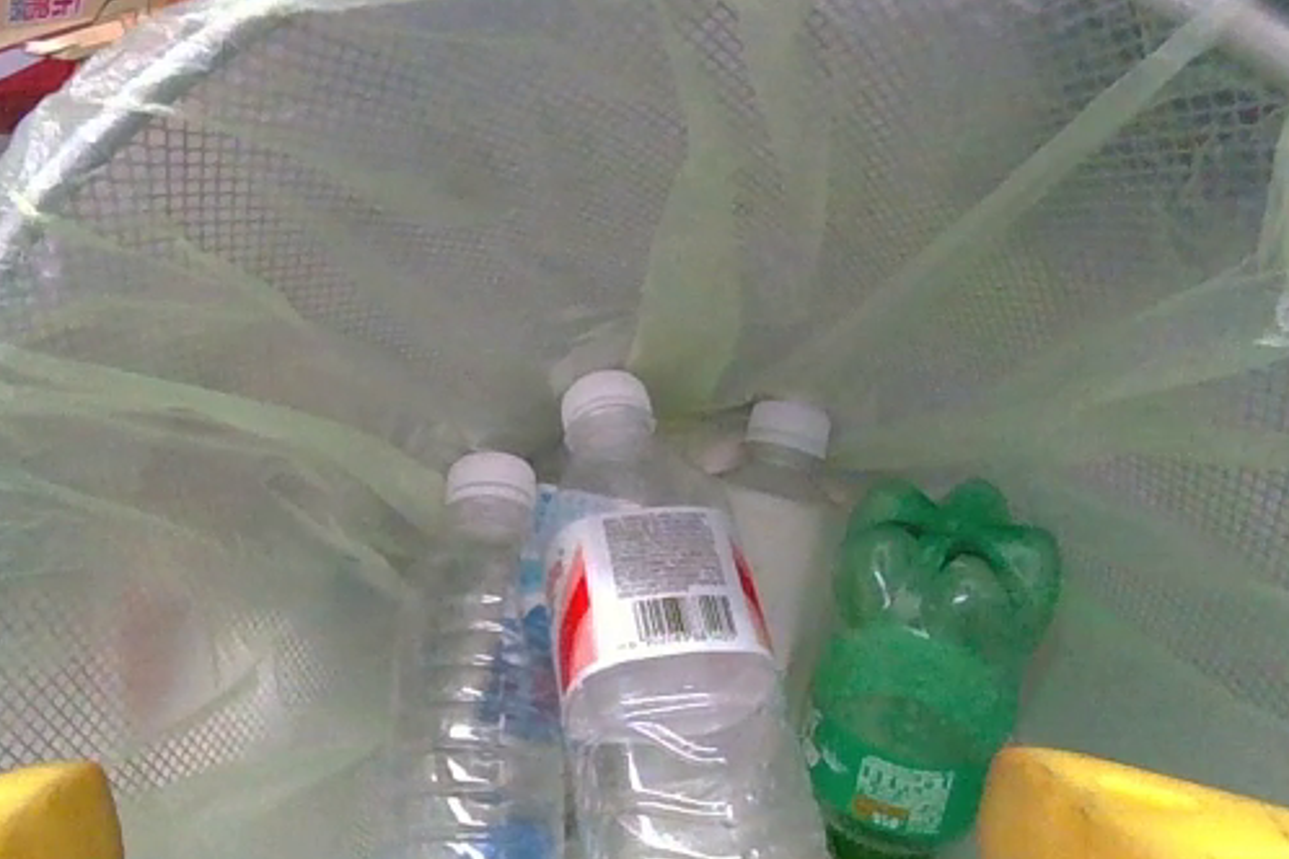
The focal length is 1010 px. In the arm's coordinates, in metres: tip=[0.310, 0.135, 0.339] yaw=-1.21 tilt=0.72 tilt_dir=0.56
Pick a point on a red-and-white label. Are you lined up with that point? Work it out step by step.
Red-and-white label: at (648, 583)
Spot straight below the gripper: (671, 733)
Offset right in the image ≈ -0.005 m
Offset up in the image ≈ 0.039 m
Image right, in the arm's axes = (cos(yaw), sin(yaw)) = (cos(-1.21), sin(-1.21)) = (0.353, -0.936)
Image up, in the arm's axes = (-sin(yaw), cos(yaw)) = (0.936, 0.353)
Move = offset right · image right + offset up · image up = -0.005 · (0.353, -0.936) + 0.039 · (0.936, 0.353) = (0.035, 0.018) m
Target = tip + move = (0.310, 0.135) + (0.035, 0.018) = (0.345, 0.153) m
Length of the move = √(0.035² + 0.018²) = 0.039 m
Lined up (within 0.02 m)? 0.039 ≥ 0.02, so no
